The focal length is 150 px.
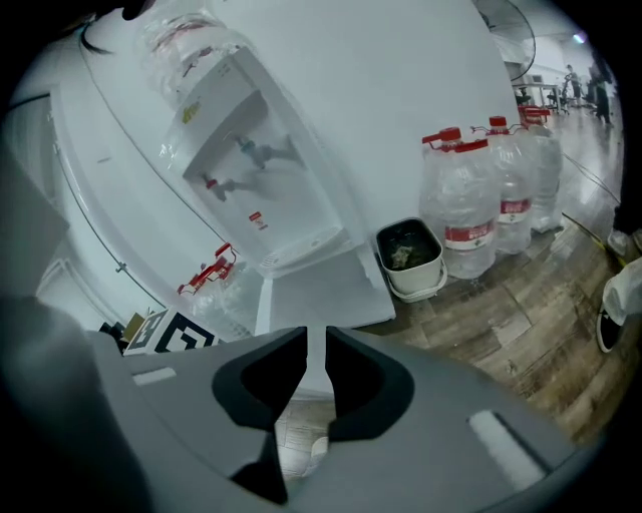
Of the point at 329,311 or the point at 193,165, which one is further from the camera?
the point at 329,311

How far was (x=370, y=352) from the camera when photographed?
6.8cm

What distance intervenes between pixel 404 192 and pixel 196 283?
986 mm

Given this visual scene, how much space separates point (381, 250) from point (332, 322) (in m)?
0.34

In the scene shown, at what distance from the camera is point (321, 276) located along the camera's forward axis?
0.67 meters

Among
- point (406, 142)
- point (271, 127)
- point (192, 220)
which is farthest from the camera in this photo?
point (192, 220)

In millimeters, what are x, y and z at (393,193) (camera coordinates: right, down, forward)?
(284, -230, 529)

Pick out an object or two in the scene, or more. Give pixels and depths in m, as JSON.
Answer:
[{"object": "small white bin", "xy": [408, 259], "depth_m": 0.503}]

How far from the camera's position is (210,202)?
0.967ft

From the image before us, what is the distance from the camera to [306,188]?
282mm

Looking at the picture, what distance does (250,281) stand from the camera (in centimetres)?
48.4

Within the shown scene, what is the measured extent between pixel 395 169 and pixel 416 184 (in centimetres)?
10.8

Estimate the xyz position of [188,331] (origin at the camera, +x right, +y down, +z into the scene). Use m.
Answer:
(-0.136, 0.080, 0.117)

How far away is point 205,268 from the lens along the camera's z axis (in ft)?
1.99

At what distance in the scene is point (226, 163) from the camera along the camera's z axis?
0.831 ft

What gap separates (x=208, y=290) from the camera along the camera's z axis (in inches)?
23.59

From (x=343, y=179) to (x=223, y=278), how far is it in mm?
553

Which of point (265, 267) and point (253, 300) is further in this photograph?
point (253, 300)
